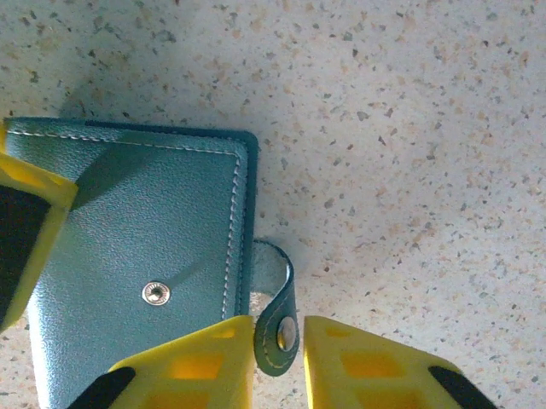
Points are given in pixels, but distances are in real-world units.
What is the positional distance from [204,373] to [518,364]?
16.4cm

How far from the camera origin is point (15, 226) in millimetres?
66

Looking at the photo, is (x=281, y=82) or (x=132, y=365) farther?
(x=281, y=82)

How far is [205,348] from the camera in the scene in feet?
0.234

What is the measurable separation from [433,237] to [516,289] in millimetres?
51

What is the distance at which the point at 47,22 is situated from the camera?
10.2 centimetres

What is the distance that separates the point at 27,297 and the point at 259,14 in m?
0.103

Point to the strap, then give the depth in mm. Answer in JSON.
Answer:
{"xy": [275, 277], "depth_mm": 133}

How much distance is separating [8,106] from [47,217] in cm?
6.4

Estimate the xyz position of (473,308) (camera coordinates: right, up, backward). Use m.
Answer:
(0.089, -0.045, -0.148)

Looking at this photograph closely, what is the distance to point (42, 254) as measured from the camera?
0.074 meters

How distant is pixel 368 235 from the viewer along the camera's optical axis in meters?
0.133

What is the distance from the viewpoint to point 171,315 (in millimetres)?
114

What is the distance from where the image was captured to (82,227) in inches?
4.10

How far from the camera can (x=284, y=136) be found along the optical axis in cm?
11.9

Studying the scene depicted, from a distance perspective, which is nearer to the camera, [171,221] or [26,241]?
[26,241]

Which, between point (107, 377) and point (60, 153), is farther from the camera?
point (60, 153)

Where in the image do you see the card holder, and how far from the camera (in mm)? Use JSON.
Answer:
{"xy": [153, 221], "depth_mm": 105}

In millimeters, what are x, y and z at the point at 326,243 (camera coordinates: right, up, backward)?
(21, -14, -132)
